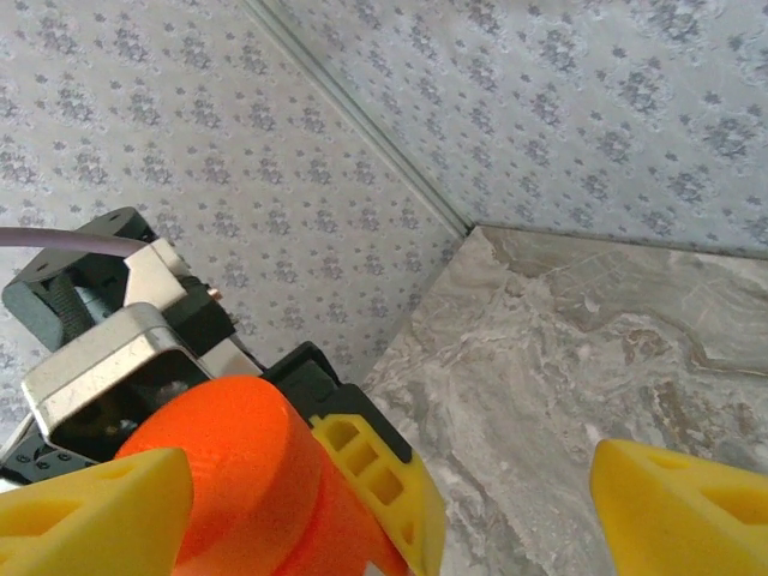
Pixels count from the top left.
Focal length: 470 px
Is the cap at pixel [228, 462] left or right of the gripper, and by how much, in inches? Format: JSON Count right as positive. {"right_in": -1.4}
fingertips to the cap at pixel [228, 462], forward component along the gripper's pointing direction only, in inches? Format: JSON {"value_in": 0.3}
